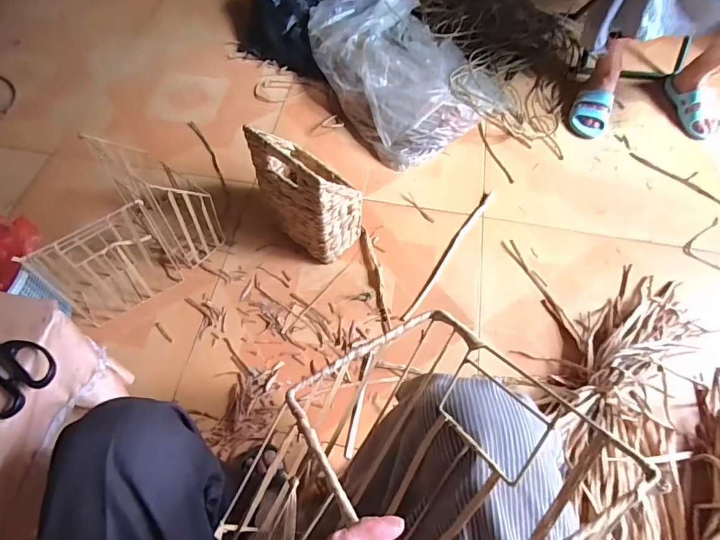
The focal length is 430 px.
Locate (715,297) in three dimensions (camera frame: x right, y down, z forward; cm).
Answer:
(77.2, 6.0, 101.9)

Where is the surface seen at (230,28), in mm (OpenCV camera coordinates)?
(-437, -811, 1403)

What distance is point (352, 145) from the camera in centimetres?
118.8

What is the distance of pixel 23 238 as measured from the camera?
28.18 inches

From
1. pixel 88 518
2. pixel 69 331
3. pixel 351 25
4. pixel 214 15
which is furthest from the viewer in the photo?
pixel 214 15

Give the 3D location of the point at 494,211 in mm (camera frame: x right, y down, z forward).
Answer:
(329, -146, 1101)

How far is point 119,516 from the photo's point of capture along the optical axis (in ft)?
1.021

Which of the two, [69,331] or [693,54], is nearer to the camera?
[69,331]

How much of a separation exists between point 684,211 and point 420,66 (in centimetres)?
76.4

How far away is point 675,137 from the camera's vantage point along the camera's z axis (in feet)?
4.030

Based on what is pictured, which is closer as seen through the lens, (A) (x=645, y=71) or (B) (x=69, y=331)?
(B) (x=69, y=331)

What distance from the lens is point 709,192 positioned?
3.980ft

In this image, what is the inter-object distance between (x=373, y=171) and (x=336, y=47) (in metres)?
0.419

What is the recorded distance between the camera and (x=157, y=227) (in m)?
0.846

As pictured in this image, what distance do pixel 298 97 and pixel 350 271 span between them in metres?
0.615

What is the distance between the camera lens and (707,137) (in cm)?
127.9

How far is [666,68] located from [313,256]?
1.273m

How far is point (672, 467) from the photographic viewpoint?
82.2cm

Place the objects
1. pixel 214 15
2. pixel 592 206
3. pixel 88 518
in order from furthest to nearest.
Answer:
pixel 214 15 > pixel 592 206 > pixel 88 518

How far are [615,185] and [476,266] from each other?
474mm

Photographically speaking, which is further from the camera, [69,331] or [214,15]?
[214,15]

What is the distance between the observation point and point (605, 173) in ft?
3.963

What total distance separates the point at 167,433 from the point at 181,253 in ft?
2.135
